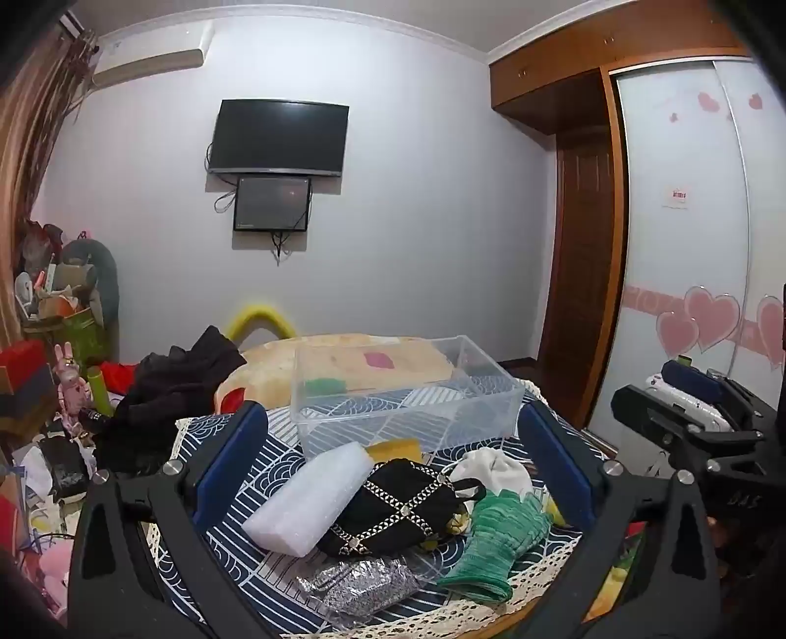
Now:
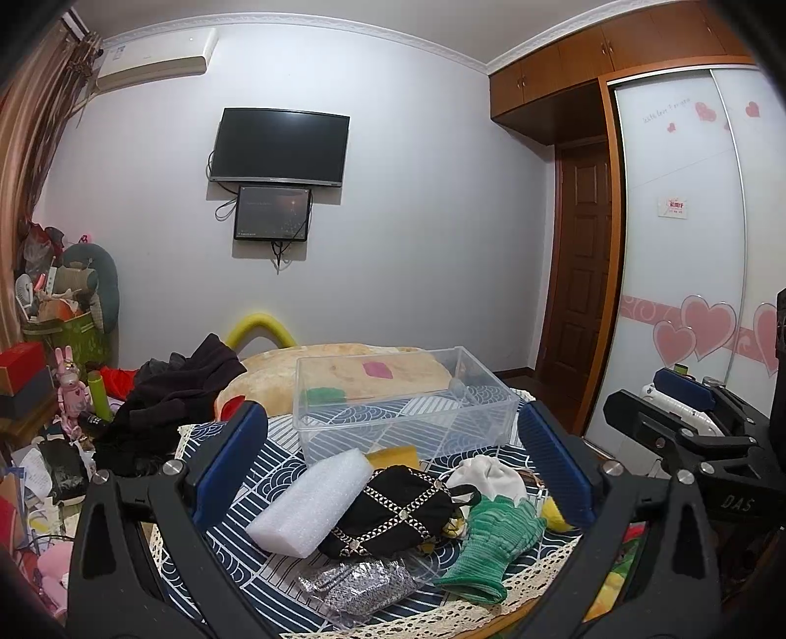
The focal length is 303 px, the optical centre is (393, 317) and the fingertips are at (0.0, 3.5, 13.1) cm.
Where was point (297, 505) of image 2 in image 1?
[296, 501]
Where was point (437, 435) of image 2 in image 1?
[440, 427]
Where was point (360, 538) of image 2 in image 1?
[360, 535]
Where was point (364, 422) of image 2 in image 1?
[364, 414]
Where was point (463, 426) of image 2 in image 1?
[467, 417]
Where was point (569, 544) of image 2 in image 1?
[574, 541]
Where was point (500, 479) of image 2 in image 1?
[505, 472]
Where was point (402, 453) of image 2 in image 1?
[404, 446]
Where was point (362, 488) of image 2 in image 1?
[362, 483]
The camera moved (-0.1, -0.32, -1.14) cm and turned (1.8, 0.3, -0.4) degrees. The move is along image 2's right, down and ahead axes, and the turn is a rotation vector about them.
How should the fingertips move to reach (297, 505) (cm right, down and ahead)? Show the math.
Match in image 1: (296, 501)
Lens distortion: too large to triangulate
Depth: about 19.0 cm
Right of the camera: about -7.3 cm
Down from the camera: about 14.3 cm
From the fingertips = (right, down, depth) - fingertips = (-7.3, 14.3, 19.0) - (0.0, 3.5, 13.1) = (-7.3, 10.8, 5.9) cm
Between the fingers? no
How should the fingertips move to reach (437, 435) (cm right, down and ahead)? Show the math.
Match in image 1: (440, 427)
Lens distortion: small
With the camera's turn undone = (440, 427) rotated by (-1.8, -0.3, 0.4) degrees = (438, 438)
Shift in y = 438 - 435 = 3 px, too small to triangulate
Depth: about 31.7 cm
Right of the camera: about 4.9 cm
Down from the camera: about 13.2 cm
From the fingertips = (right, down, depth) - fingertips = (4.9, 13.2, 31.7) - (0.0, 3.5, 13.1) = (4.9, 9.7, 18.6) cm
Between the fingers? no
